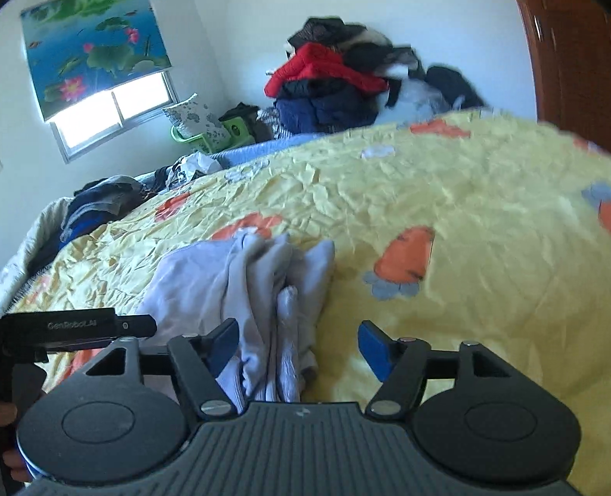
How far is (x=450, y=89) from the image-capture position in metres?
1.369

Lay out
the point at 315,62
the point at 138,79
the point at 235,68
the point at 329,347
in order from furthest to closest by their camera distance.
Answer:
the point at 235,68
the point at 138,79
the point at 315,62
the point at 329,347

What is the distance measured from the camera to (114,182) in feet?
2.333

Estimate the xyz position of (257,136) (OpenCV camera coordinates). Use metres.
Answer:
(-0.411, -0.969, 2.343)

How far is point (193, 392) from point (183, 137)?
2295 millimetres

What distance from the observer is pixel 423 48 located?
4.721ft

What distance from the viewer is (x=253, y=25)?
1919 millimetres

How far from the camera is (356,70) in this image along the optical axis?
133.5cm

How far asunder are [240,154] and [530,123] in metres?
0.769

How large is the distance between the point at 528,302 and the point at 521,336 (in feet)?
0.099

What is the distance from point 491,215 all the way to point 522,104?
183.4 cm

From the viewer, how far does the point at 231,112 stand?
7.808ft

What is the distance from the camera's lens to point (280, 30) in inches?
72.75

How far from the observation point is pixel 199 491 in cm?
3.1

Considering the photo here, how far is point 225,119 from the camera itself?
233.7 centimetres

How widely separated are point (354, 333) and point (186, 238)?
0.315m

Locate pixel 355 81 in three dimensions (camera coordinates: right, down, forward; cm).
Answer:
(26.7, -87.6, 132.1)

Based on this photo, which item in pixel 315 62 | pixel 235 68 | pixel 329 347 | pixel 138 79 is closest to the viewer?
pixel 329 347

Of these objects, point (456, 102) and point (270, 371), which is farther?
point (456, 102)

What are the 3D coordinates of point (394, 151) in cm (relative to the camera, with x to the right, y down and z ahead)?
(15.2, -16.5, 45.7)

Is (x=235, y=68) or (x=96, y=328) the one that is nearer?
(x=96, y=328)

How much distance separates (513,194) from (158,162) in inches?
94.63
